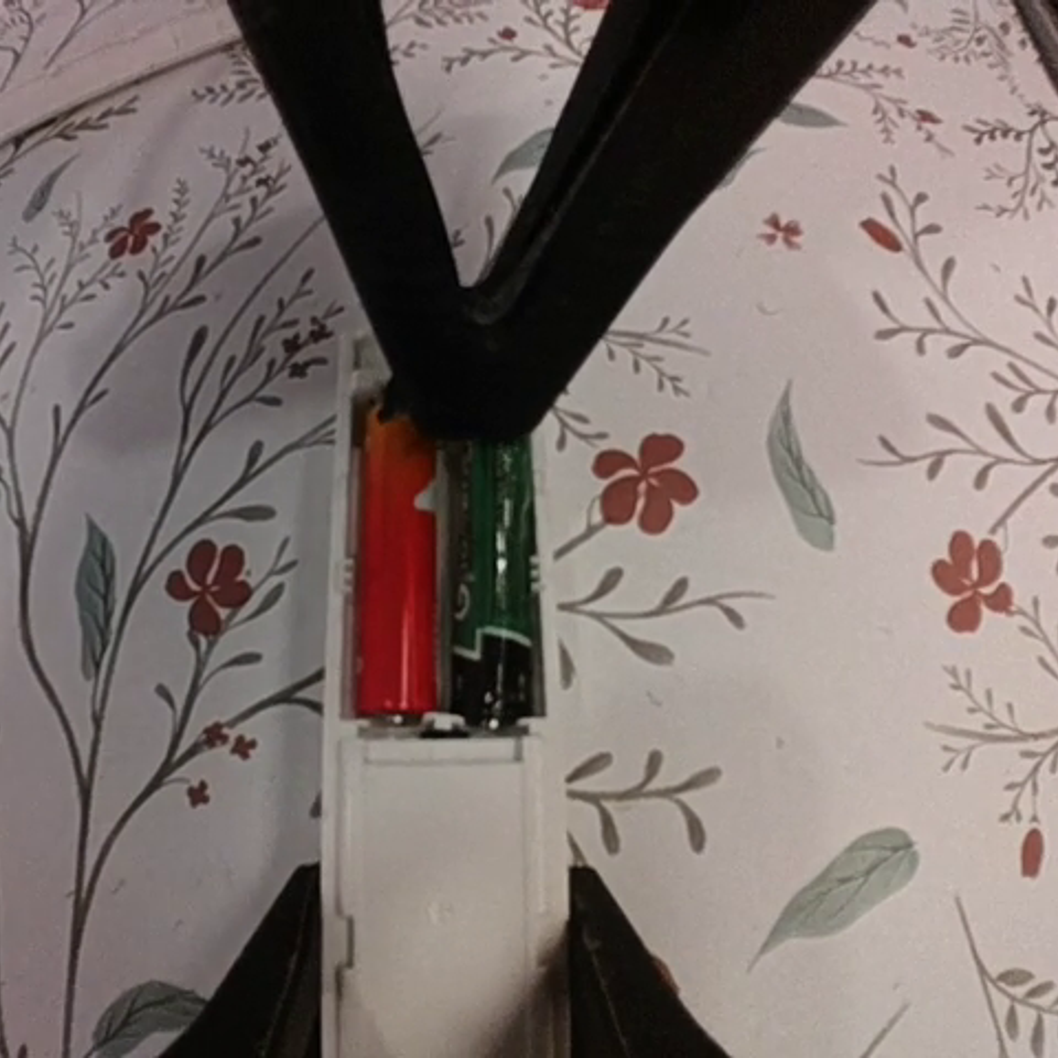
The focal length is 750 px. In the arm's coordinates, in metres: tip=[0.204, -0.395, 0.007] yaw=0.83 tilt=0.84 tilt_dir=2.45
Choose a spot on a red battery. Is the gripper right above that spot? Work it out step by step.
Red battery: pixel (397, 571)
Spot straight below the gripper: (446, 899)
Gap right in the image ≈ -0.005 m
Gap up in the image ≈ 0.041 m
Image right, in the arm's axes = (cos(yaw), sin(yaw)) = (cos(0.83), sin(0.83)) = (0.675, 0.738)
Image up, in the arm's axes = (-sin(yaw), cos(yaw)) = (-0.738, 0.675)
Move = gap right · image right + gap up · image up = -0.005 · (0.675, 0.738) + 0.041 · (-0.738, 0.675) = (-0.034, 0.024) m
Target = tip + move = (0.204, -0.395) + (-0.034, 0.024) = (0.170, -0.371) m
Distance to move = √((-0.034)² + 0.024²) = 0.042 m
Lined up (within 0.02 m)? 0.042 ≥ 0.02, so no
